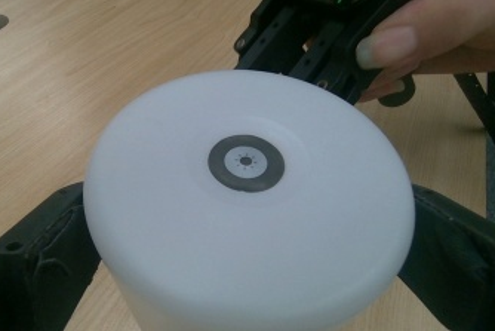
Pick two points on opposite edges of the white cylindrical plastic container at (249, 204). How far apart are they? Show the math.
Actual size ≈ 6.5 cm
Opposite edges: (86, 212), (412, 212)
Apparent size = 412 - 86 = 326 px
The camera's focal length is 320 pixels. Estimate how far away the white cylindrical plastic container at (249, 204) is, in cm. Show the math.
Distance = focal length · actual size / apparent size = 320 · 6.5 / 326 = 6.4 cm
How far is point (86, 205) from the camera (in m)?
0.065
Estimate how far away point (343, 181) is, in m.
0.067
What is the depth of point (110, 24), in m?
0.371
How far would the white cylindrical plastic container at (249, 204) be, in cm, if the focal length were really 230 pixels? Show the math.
Distance = focal length · actual size / apparent size = 230 · 6.5 / 326 = 4.6 cm
